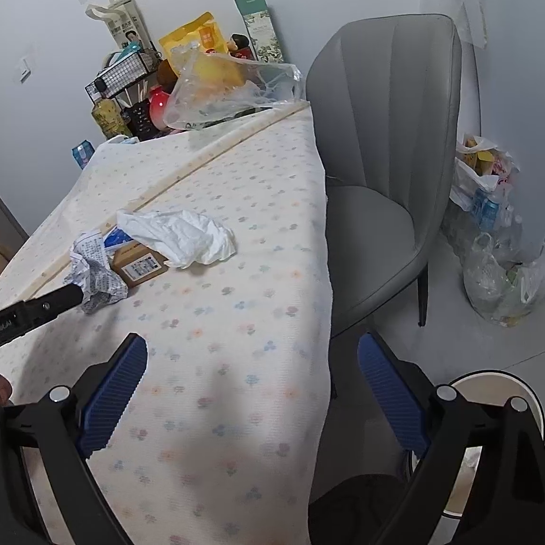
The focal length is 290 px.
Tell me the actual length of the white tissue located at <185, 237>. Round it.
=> 8 centimeters
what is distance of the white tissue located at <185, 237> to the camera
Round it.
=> 23 centimeters
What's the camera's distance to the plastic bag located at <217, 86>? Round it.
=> 48 centimeters
